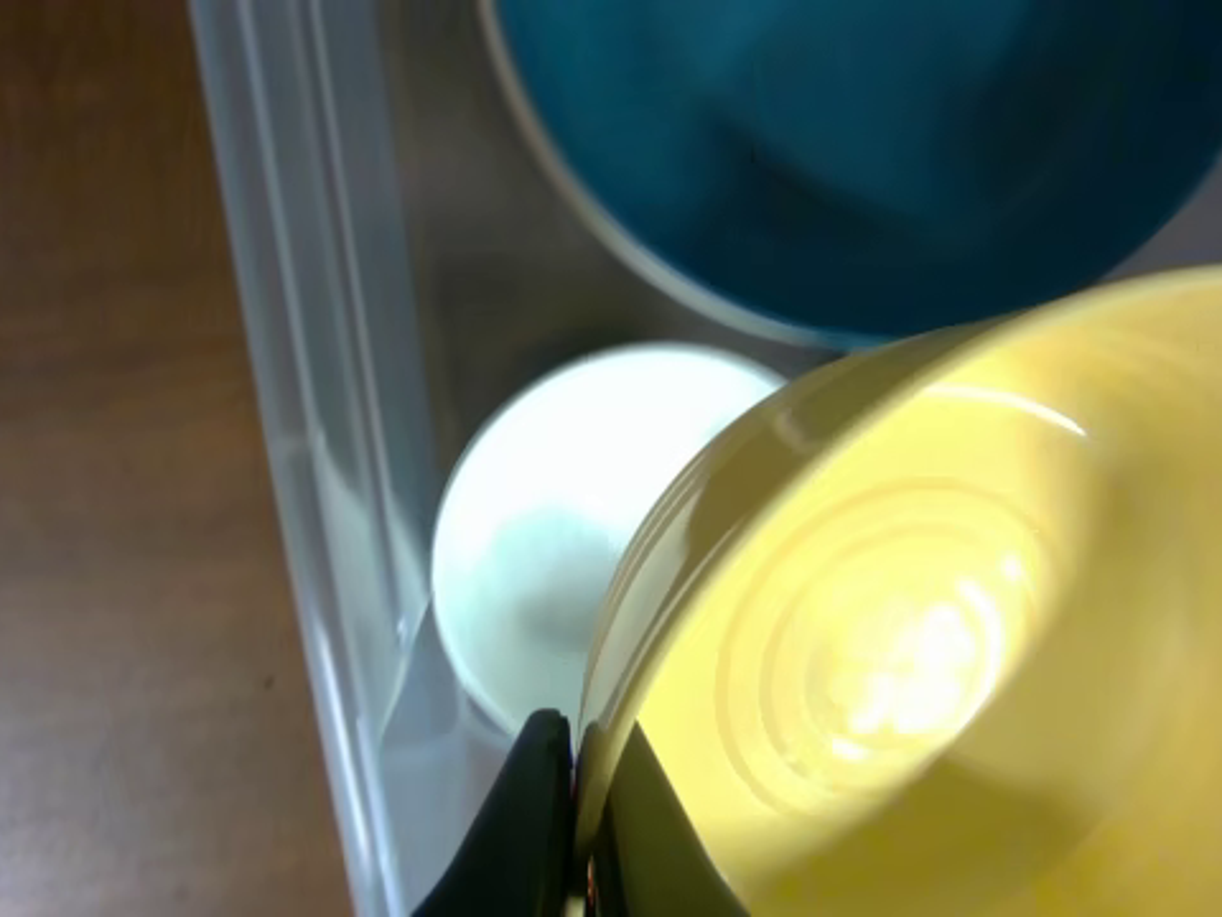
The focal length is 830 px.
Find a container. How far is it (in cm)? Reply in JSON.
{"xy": [431, 284], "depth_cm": 26.3}
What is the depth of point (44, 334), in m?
0.25
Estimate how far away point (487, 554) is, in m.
0.26
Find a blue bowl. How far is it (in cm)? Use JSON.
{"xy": [874, 169], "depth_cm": 25.1}
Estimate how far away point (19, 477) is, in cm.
25.5
